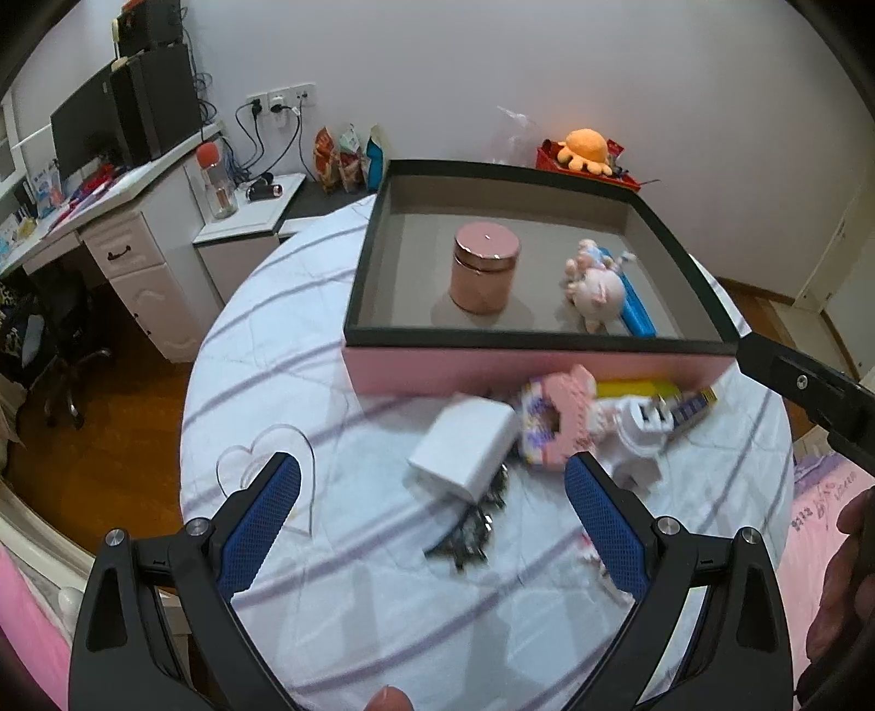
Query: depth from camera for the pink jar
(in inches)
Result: 8.3 inches
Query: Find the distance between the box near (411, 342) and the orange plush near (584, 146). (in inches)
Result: 41.6 inches
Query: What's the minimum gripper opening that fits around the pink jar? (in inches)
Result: 1.7 inches
